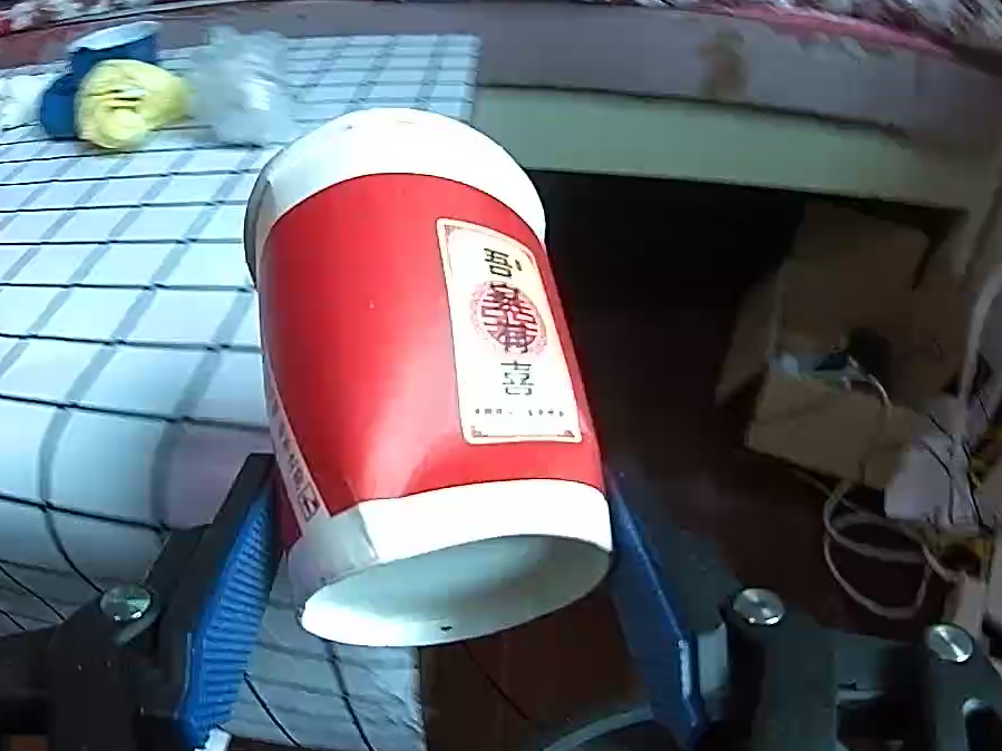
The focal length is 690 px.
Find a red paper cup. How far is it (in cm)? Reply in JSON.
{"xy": [433, 432], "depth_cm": 9.2}
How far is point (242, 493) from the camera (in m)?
0.103
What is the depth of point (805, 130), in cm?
70.4
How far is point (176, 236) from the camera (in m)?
0.313
